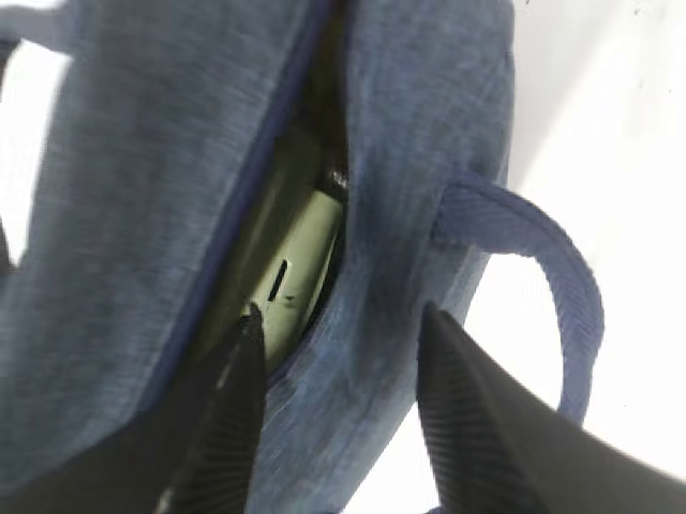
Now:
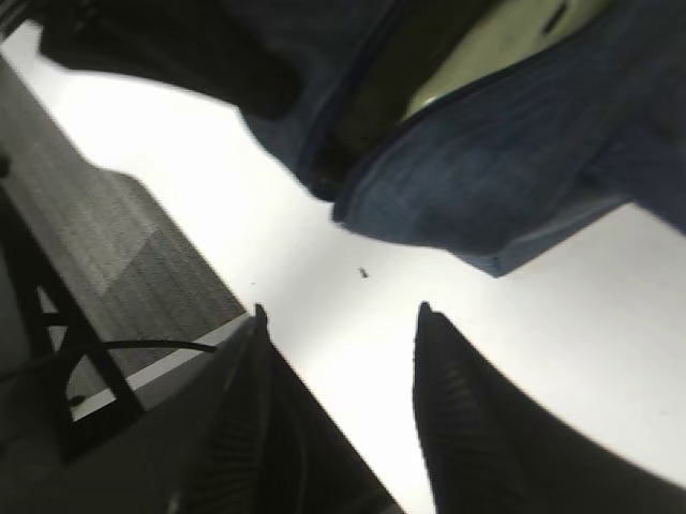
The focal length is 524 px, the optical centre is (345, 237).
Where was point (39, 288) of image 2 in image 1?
out of view
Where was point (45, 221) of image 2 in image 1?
out of view
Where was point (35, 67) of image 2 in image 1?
out of view
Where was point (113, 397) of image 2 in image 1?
out of view
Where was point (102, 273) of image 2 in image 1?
out of view
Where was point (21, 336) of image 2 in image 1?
out of view
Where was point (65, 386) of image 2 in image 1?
out of view
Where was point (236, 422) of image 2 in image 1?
on the gripper
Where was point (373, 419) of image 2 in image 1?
out of view
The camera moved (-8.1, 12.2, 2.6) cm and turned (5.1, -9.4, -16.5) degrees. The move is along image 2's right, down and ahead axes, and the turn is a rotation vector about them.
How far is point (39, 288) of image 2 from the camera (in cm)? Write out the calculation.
In image 1: out of view, so can't triangulate
Depth by eye ≈ 46.0 cm
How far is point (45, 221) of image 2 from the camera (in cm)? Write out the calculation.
In image 1: out of view, so can't triangulate
Depth by eye ≈ 149.9 cm
